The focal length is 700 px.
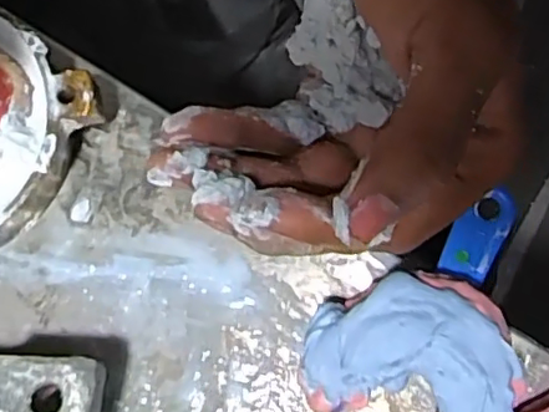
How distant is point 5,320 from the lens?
28.9 centimetres

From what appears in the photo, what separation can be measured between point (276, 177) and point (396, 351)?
7.2 cm

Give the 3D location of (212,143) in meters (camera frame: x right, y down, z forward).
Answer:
(-0.020, -0.020, 0.228)

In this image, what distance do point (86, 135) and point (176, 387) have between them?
110mm

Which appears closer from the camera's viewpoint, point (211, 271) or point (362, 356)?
point (362, 356)

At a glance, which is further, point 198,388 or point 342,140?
point 198,388

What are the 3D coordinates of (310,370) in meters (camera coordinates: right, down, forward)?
(0.014, 0.059, 0.257)

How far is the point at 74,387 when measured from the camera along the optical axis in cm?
24.5

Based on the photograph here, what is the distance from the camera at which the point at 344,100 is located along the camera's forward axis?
0.788ft

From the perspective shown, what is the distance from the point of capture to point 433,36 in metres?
0.183

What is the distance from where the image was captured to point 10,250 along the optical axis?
0.294m

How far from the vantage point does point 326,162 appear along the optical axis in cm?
24.1

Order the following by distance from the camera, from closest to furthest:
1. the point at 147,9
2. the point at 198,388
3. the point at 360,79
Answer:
the point at 360,79 < the point at 198,388 < the point at 147,9

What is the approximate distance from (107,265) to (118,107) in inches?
2.60

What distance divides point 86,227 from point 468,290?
154 mm

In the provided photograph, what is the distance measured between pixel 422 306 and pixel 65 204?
15.1 cm

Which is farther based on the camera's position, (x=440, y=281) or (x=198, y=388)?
(x=198, y=388)

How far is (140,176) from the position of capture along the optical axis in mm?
297

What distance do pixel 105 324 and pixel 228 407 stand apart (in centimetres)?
5.8

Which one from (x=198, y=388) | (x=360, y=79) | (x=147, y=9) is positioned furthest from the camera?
(x=147, y=9)

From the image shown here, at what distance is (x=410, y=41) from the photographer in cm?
18.8

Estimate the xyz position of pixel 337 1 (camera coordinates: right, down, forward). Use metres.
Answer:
(0.022, -0.069, 0.232)

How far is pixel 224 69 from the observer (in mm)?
807
